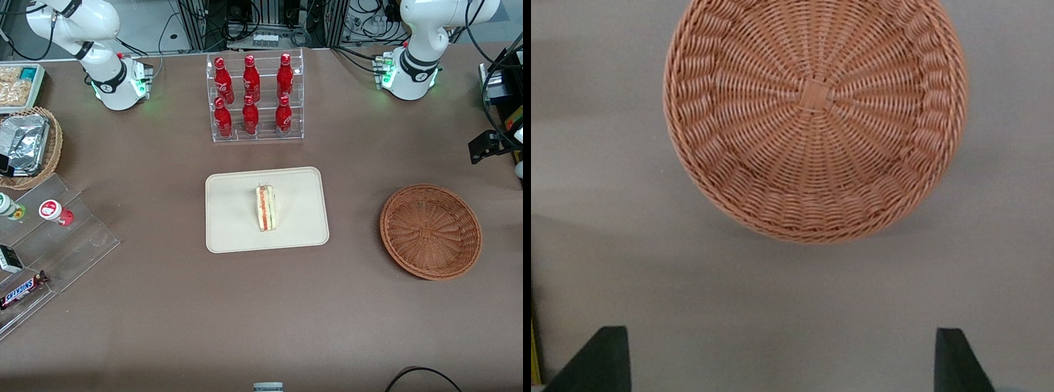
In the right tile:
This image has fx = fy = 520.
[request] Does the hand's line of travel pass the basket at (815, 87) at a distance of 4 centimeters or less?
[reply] No
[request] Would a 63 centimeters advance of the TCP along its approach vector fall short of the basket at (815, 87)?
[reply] No
